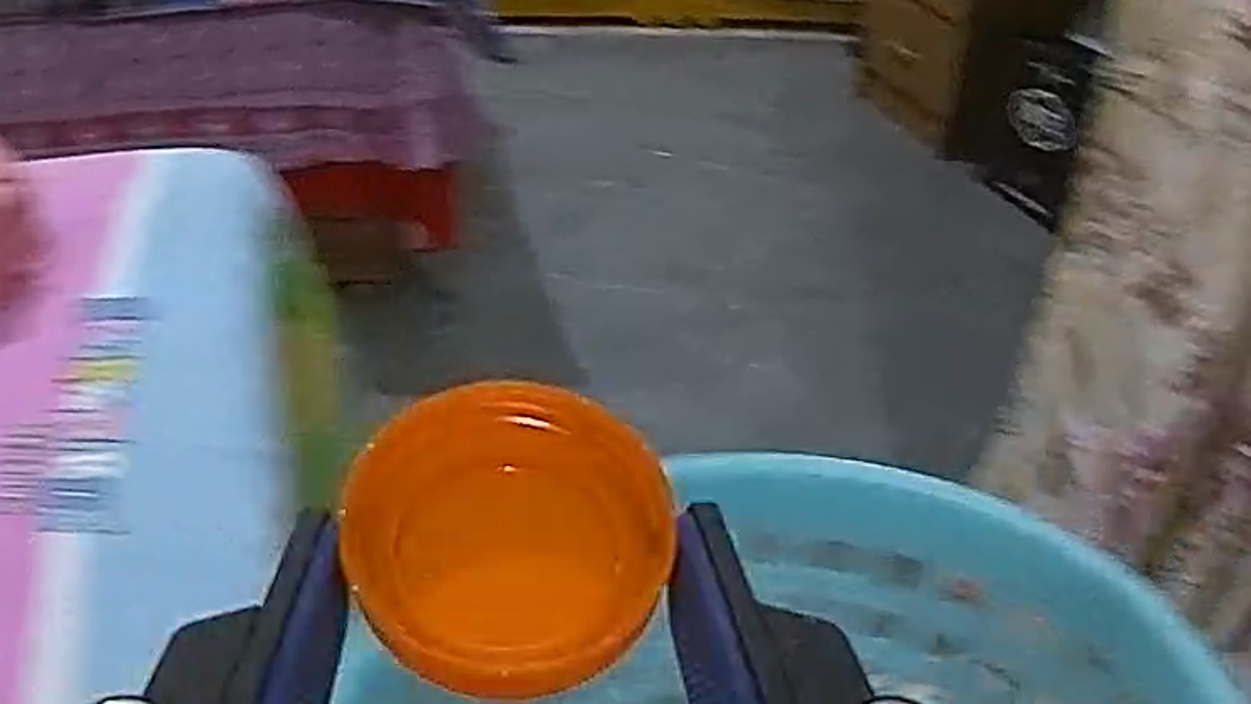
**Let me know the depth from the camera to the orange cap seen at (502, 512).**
About 4.7 inches.

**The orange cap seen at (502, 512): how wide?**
1.5 inches, roughly.

